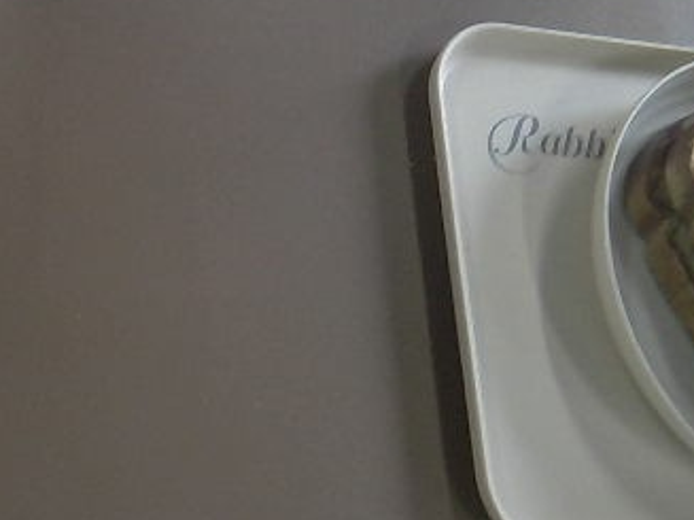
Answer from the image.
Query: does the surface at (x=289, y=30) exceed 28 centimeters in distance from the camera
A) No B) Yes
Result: B
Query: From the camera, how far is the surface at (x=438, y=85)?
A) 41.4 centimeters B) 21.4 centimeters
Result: A
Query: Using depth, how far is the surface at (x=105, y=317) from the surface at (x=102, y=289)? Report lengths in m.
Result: 0.010 meters
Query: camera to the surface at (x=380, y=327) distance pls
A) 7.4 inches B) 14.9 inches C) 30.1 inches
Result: B
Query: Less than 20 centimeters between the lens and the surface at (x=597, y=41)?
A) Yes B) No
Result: B
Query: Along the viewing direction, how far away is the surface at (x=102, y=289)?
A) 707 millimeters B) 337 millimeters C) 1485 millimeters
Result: B
